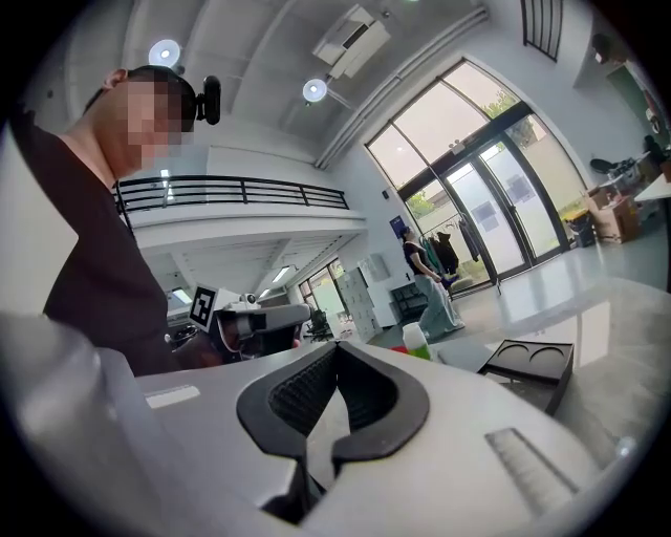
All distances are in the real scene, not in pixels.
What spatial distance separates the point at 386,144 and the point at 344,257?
324.0cm

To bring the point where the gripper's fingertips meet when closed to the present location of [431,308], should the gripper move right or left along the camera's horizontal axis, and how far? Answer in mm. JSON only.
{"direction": "right", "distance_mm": 1217}

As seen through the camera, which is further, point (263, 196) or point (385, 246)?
point (385, 246)

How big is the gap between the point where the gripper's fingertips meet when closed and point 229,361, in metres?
0.193

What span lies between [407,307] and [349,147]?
437.3cm

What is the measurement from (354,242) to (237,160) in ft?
11.247

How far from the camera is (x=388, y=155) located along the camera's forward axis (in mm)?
3382

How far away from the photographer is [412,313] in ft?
10.388

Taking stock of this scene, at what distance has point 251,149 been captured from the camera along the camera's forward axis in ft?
9.597

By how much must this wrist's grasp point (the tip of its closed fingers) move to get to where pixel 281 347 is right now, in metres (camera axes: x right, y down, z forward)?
(-0.081, 0.076, 0.109)

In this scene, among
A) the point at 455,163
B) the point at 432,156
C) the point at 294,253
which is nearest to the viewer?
the point at 455,163

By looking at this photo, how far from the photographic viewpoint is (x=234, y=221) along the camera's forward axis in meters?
2.020

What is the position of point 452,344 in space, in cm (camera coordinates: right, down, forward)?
(46.5, 33.6, 52.8)

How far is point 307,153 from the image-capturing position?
3917 mm

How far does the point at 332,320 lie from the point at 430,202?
4.323m

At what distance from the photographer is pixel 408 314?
323.1 centimetres

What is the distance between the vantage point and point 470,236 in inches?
86.11

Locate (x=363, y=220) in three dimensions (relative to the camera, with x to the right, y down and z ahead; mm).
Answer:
(609, -1071, 3910)

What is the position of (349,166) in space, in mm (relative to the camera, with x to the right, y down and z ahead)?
(282, -2623, 3900)

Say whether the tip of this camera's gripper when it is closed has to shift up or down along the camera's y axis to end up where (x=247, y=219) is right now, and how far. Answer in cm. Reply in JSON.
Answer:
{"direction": "up", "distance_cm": 70.8}

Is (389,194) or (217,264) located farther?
(389,194)

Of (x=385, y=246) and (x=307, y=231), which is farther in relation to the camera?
(x=385, y=246)

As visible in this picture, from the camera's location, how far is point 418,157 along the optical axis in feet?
9.494

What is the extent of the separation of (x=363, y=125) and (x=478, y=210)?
11.144 ft

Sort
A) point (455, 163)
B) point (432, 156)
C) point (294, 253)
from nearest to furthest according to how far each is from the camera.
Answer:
point (455, 163) → point (432, 156) → point (294, 253)

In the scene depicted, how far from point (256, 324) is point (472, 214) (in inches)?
143.54

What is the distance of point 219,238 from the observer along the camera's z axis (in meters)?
1.857
